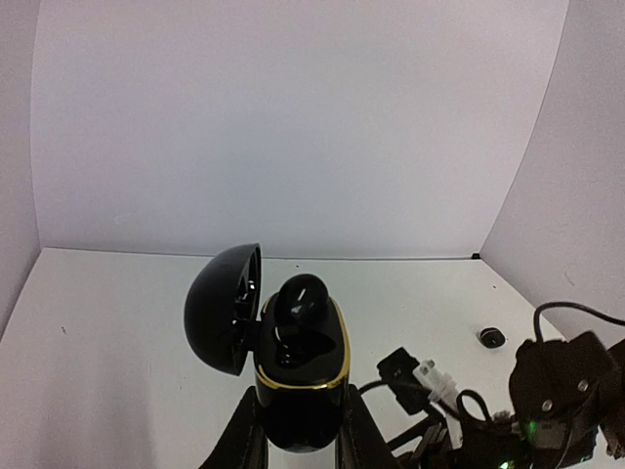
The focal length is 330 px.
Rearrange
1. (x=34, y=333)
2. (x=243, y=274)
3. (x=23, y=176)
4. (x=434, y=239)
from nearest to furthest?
(x=243, y=274), (x=34, y=333), (x=23, y=176), (x=434, y=239)

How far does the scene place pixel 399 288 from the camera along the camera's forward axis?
668 millimetres

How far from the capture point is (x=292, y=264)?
65.5 centimetres

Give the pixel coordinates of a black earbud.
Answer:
(304, 298)

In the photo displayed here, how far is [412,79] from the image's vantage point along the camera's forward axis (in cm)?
57.5

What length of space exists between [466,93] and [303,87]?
38.0 cm

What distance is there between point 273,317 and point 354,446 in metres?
0.04

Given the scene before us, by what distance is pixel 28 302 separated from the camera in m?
0.37

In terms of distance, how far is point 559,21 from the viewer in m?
0.60

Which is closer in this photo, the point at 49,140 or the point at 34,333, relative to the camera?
the point at 34,333

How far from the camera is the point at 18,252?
38.1 centimetres

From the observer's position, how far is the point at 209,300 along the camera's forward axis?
8.3 centimetres

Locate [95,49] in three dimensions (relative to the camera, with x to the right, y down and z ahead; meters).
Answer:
(-0.312, -0.269, 0.381)

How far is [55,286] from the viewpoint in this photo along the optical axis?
414 mm

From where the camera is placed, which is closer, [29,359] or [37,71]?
[29,359]

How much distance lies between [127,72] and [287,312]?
0.50 metres

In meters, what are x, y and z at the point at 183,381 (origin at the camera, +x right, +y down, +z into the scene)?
(-0.146, 0.185, 0.356)

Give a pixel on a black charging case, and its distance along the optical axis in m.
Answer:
(298, 366), 0.075 m

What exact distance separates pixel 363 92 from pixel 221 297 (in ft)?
1.83
